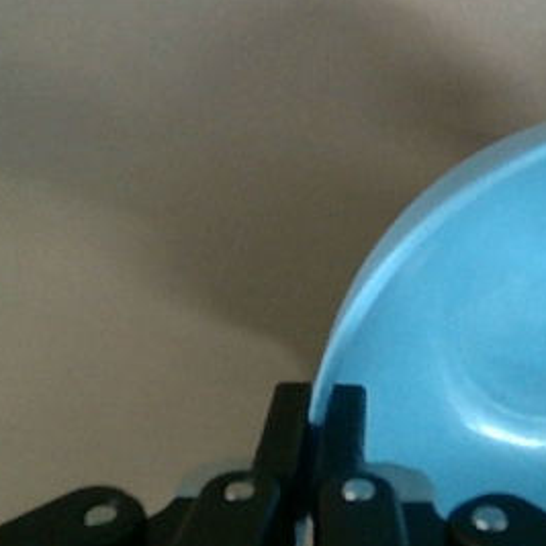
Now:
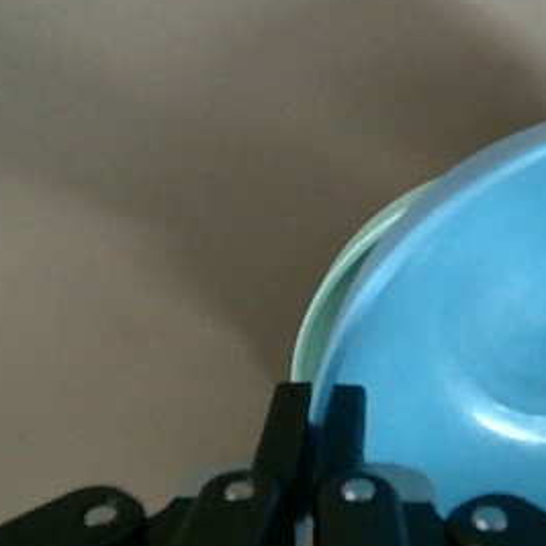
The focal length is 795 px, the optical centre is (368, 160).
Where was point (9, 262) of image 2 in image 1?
[84, 300]
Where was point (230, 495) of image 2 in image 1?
on the gripper
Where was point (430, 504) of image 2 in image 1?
on the gripper
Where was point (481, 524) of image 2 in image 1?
on the gripper
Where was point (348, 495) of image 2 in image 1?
on the gripper
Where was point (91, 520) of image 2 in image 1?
on the gripper
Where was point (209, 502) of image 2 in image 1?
on the gripper
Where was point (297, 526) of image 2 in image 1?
on the gripper
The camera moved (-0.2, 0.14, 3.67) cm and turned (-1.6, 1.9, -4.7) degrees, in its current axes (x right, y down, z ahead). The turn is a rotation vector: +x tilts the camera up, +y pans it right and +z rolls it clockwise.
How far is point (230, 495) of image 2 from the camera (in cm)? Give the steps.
In image 1: it moves with the camera, so can't triangulate
Estimated depth: about 11.7 cm
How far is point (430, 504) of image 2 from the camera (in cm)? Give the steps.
In image 1: it moves with the camera, so can't triangulate
Estimated depth: about 12.4 cm
